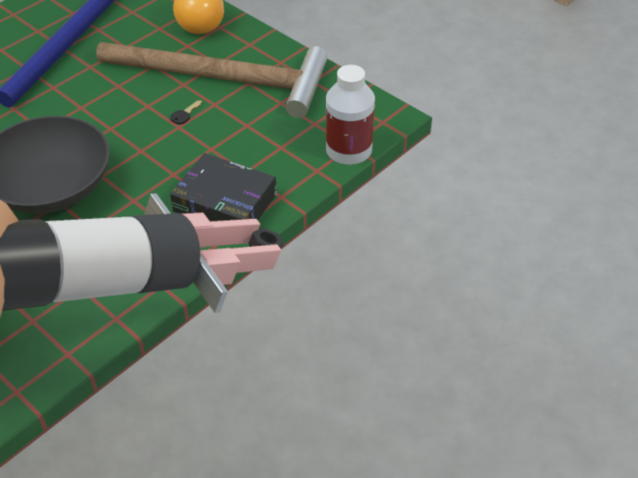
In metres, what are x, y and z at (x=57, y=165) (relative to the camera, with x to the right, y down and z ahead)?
(-0.298, -0.084, 1.030)

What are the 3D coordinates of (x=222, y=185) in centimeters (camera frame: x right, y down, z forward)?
(-10.5, -5.8, 97.2)

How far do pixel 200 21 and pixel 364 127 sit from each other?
0.31 meters

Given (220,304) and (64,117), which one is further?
(64,117)

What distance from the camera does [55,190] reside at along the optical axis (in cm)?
100.3

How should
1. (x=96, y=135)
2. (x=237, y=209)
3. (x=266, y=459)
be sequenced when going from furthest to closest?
(x=266, y=459), (x=96, y=135), (x=237, y=209)

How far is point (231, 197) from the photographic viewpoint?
0.96 meters

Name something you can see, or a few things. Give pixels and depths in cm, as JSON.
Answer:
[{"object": "bowl", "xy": [50, 162], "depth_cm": 103.3}, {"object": "bottle", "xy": [349, 117], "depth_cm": 98.4}]

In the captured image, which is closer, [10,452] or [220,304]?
[220,304]

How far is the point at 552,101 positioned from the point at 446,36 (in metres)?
0.42

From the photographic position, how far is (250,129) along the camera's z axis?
1077mm

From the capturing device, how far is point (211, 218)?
3.156 ft

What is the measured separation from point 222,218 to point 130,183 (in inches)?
5.26

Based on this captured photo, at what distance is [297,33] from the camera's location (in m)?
2.80

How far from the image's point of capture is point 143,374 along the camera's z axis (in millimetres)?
1959

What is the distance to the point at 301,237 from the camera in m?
2.23

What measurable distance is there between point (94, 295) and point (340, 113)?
397 mm

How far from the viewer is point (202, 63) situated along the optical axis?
3.693ft
